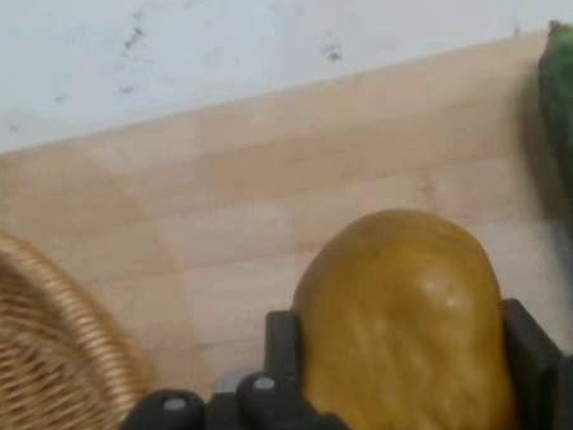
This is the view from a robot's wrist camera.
what depth is the board at (228, 219) at
Answer in inches.
=> 12.9
Distance from camera: which is greater, the spot at (214, 79) or the mango at (406, 333)?
=> spot at (214, 79)
Which is closest to the camera between the spot at (388, 278) and the spot at (92, 114)?
=> spot at (388, 278)
Verify: the spot at (283, 71) has smaller depth from the camera than the spot at (382, 367).
=> no
The spot at (434, 22) — depth (inches)?
=> 12.7
